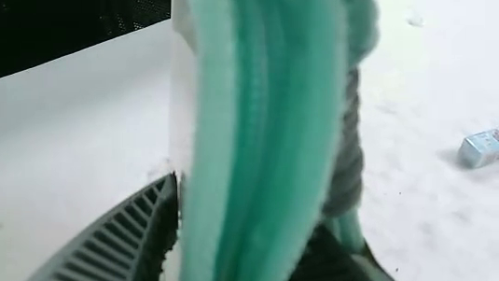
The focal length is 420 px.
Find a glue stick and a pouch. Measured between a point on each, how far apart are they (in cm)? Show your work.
Glue stick: at (479, 148), depth ≈ 28.1 cm
Pouch: at (267, 112), depth ≈ 9.0 cm
Difference in the image plane ≈ 17.3 cm
Depth difference = 28.1 − 9.0 = 19.1 cm
Total distance = √(difference in the image plane² + depth difference²) = √(17.3² + 19.1²) = 25.8 cm
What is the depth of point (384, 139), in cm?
31.4
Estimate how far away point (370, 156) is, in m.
0.305
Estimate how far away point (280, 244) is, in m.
0.090
